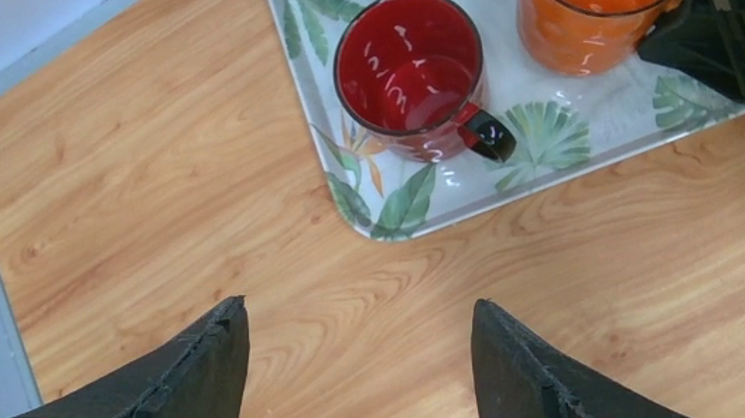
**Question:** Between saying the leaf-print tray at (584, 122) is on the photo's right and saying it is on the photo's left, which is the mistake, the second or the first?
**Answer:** the second

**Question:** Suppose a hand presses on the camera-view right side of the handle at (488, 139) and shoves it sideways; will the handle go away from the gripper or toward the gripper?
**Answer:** toward the gripper

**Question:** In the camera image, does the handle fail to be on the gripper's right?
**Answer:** no

